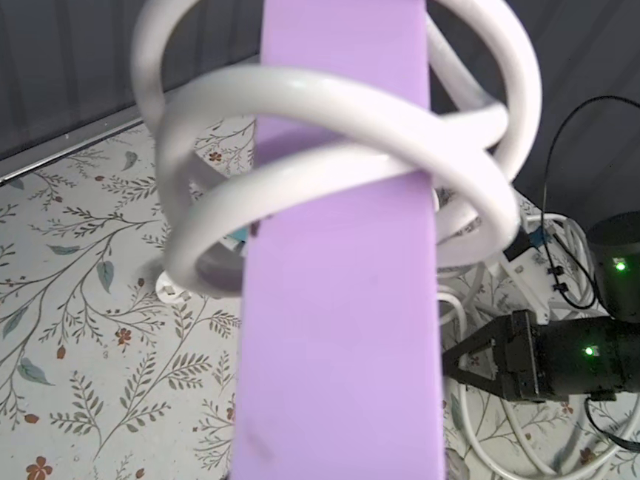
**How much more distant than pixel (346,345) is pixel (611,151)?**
53.7 centimetres.

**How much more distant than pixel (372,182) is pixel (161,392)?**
33.7 centimetres.

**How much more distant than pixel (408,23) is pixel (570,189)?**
58.5 centimetres.

